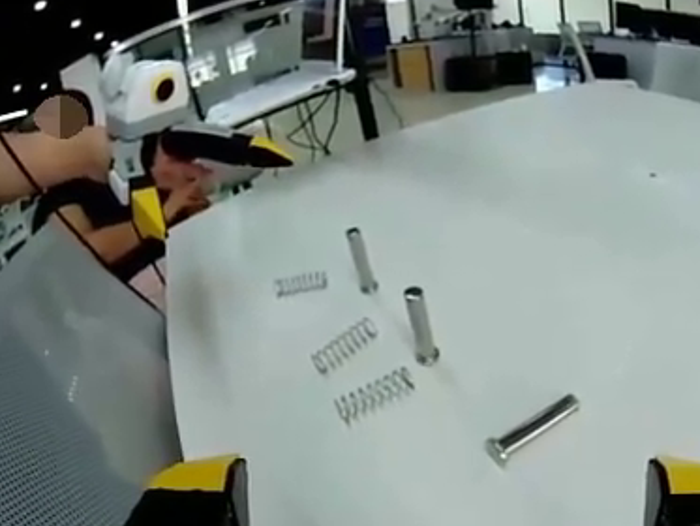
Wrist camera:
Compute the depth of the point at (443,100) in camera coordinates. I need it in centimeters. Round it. Approx. 428 cm
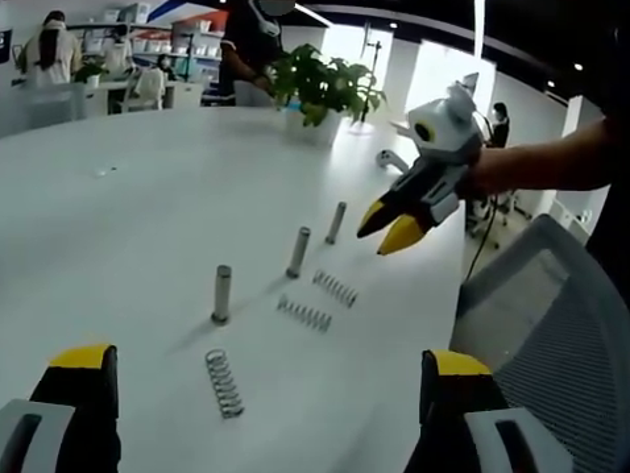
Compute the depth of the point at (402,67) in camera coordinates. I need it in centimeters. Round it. Approx. 404 cm
